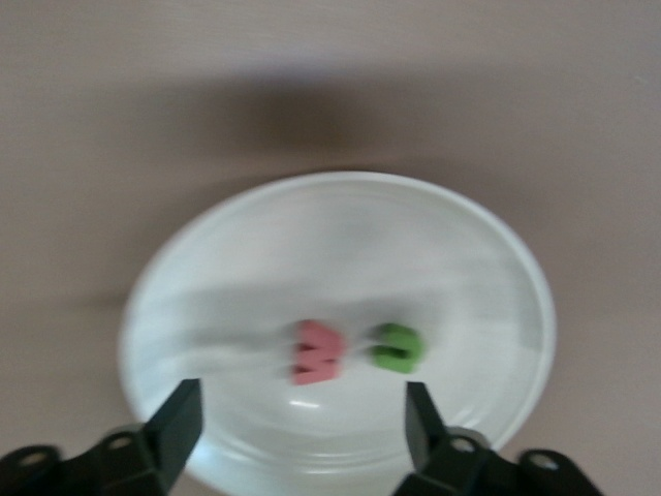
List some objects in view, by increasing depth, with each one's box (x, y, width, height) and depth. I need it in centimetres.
1. white plate: [121, 173, 434, 323], 19.1 cm
2. red letter: [292, 320, 53, 65], 20.1 cm

